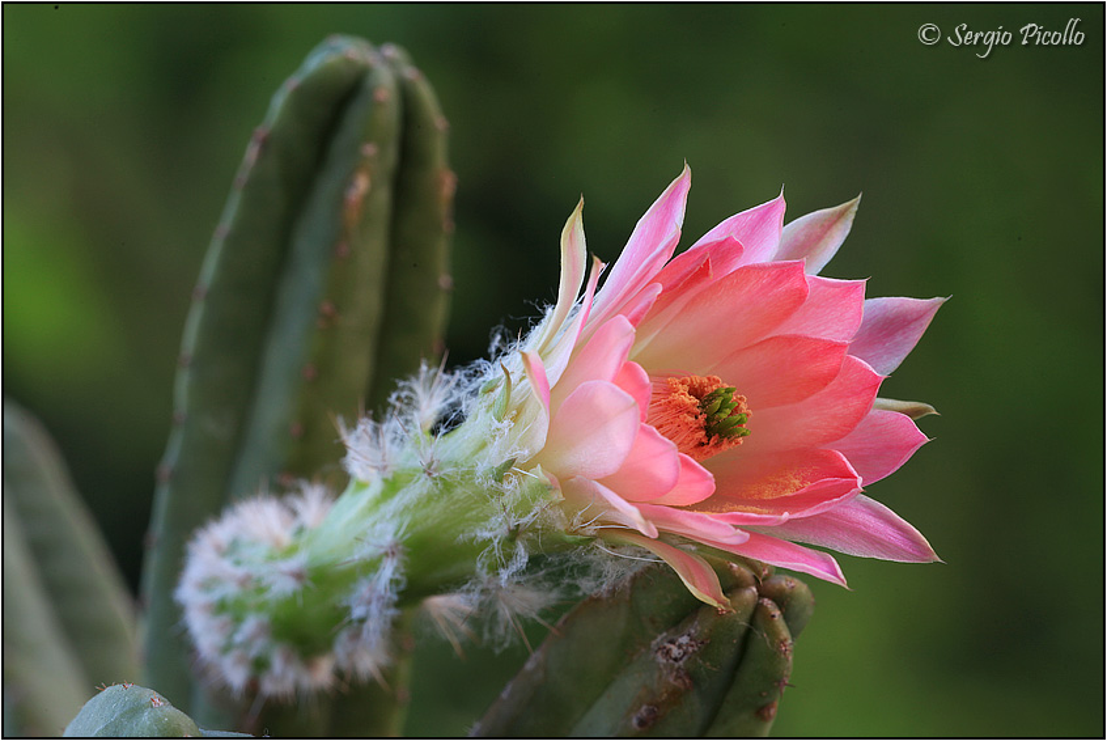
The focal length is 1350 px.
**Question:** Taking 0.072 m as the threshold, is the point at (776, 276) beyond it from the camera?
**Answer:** yes

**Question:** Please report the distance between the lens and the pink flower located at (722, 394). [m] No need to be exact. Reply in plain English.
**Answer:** The pink flower located at (722, 394) sits 0.15 m from the camera.

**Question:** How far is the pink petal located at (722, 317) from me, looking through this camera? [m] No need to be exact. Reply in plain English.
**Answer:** The estimated depth of the pink petal located at (722, 317) from the camera is 0.15 m.

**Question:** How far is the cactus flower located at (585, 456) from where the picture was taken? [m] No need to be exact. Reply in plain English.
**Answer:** The z-distance from the camera to the cactus flower located at (585, 456) is 0.15 m.

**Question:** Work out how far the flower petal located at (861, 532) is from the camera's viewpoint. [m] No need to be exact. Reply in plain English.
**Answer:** The estimated depth of the flower petal located at (861, 532) from the camera is 0.15 m.

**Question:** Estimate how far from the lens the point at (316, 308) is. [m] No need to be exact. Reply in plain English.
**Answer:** The estimated depth of the point at (316, 308) from the camera is 0.22 m.

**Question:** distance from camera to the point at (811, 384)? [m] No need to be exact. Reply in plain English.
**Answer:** The distance from the camera to the point at (811, 384) is 0.15 m.

